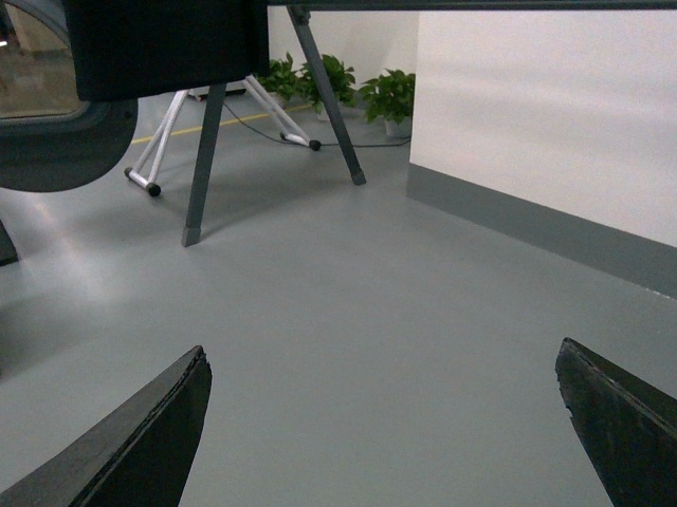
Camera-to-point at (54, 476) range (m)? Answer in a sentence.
The camera is separated from the point at (54, 476) by 0.062m.
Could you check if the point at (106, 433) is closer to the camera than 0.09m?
Yes
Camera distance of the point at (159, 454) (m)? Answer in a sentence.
The camera is separated from the point at (159, 454) by 0.077m.
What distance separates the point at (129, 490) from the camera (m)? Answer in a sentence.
In camera coordinates, the point at (129, 490) has a depth of 0.069m.
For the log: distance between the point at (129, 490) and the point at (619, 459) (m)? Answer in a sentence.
Taking depth into account, the point at (129, 490) and the point at (619, 459) are 0.089m apart.
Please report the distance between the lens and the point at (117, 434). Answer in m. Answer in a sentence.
The camera sees the point at (117, 434) at a depth of 0.070m.
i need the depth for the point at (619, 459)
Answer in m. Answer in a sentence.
The point at (619, 459) appears at a camera distance of 0.080m.
